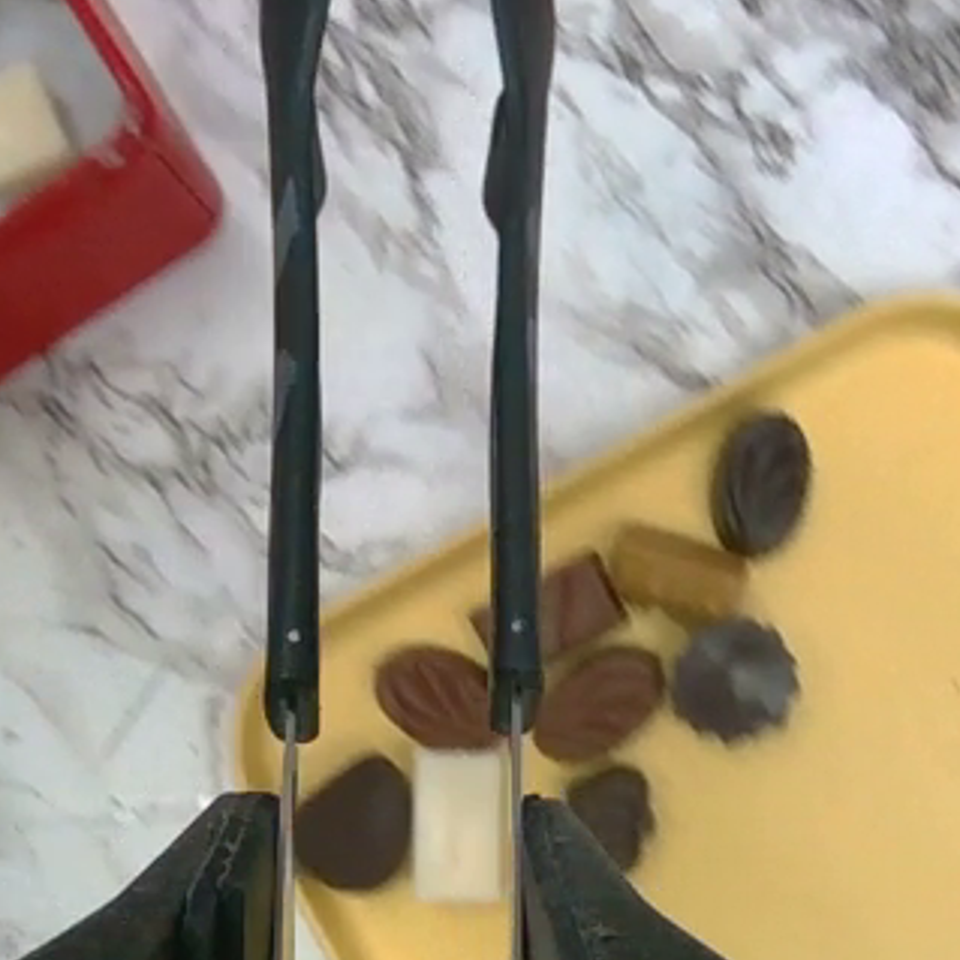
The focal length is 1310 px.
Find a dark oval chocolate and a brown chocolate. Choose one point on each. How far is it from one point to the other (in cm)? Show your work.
Dark oval chocolate: pixel (762, 467), depth: about 31.0 cm
Brown chocolate: pixel (603, 696), depth: about 31.4 cm
Gap in the image plane: about 6.6 cm
Depth gap = 31.4 - 31.0 = 0.4 cm
Distance = sqrt(gap in the image plane^2 + depth gap^2) = sqrt(6.6^2 + 0.4^2) = 6.6 cm
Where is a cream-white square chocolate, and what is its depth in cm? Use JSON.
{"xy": [1, 109], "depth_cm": 32.9}
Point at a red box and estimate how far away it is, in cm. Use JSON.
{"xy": [115, 221], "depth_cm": 30.6}
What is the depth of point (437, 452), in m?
0.336
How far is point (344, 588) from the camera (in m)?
0.340
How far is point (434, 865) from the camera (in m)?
0.317
